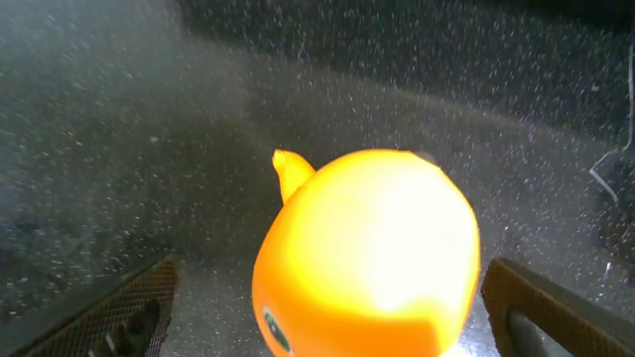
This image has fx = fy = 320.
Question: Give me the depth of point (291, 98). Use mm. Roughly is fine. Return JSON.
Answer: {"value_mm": 227}

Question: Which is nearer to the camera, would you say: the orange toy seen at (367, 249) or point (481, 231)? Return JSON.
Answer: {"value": "orange toy seen at (367, 249)"}

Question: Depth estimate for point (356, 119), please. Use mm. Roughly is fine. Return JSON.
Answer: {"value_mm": 222}

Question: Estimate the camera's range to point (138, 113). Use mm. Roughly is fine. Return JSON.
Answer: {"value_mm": 228}

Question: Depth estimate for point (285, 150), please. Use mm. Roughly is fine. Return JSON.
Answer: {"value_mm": 218}

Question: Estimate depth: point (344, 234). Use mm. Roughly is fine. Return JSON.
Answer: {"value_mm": 81}

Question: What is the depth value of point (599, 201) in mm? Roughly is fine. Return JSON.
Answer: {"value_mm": 203}

